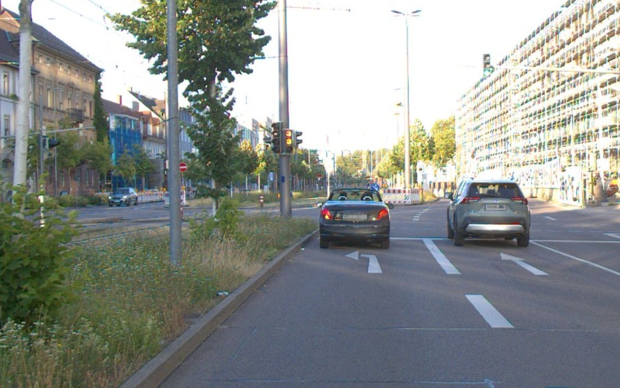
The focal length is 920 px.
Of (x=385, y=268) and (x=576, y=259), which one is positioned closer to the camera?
(x=385, y=268)

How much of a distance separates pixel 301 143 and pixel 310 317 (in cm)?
2322

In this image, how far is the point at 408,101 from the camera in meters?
61.3

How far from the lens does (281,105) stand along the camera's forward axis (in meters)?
33.5

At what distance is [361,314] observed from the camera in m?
10.8

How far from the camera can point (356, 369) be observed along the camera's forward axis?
7.78 meters

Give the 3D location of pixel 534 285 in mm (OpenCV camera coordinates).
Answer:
(3482, 1354, 13976)

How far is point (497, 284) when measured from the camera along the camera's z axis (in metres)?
14.0

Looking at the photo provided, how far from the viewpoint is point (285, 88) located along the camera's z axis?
1317 inches

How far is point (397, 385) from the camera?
23.0 ft

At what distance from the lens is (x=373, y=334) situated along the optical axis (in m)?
9.45

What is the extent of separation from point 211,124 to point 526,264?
6.58 meters

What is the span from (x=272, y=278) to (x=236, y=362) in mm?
6891

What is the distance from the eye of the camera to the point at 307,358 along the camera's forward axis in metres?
8.14

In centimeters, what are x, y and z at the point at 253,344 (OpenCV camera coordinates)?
(-55, 138, 891)

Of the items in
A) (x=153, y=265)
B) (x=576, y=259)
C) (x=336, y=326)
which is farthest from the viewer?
(x=576, y=259)

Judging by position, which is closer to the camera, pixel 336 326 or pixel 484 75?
pixel 336 326

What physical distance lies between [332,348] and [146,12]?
10.9 meters

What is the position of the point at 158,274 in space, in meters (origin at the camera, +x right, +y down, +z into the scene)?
(-2.01, 1.02, 12.35)

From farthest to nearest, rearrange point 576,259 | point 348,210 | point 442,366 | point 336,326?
1. point 348,210
2. point 576,259
3. point 336,326
4. point 442,366

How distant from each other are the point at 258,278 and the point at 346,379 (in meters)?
6.61

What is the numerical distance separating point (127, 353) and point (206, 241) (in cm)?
942

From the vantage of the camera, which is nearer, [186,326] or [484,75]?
[186,326]
